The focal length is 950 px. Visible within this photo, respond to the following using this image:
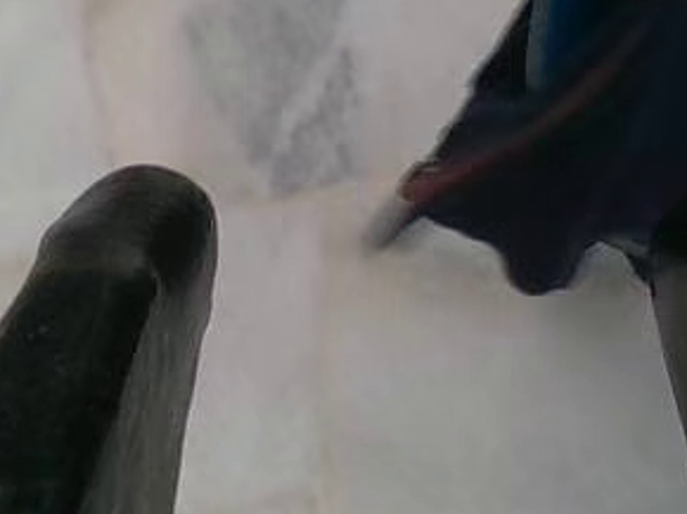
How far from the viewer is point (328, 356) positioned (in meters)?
0.736

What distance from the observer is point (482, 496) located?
69.6 cm

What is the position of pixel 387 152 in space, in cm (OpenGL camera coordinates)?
(3.7, 8.4, -76.2)

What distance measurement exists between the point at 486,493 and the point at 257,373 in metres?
0.194

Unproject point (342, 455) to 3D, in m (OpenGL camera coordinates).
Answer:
(0.001, -0.148, -0.719)

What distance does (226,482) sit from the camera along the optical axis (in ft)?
2.398

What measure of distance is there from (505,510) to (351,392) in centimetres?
14.0

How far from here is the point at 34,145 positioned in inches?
32.32

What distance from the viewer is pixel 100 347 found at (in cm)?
6.8

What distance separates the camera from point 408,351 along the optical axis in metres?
0.725

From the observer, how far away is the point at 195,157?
2.595 feet

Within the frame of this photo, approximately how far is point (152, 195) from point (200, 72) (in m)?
0.737

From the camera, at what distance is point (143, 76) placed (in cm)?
81.5

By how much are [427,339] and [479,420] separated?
0.231 ft

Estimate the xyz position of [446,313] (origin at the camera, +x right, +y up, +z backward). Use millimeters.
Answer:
(80, -43, -726)

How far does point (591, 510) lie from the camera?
0.681 meters
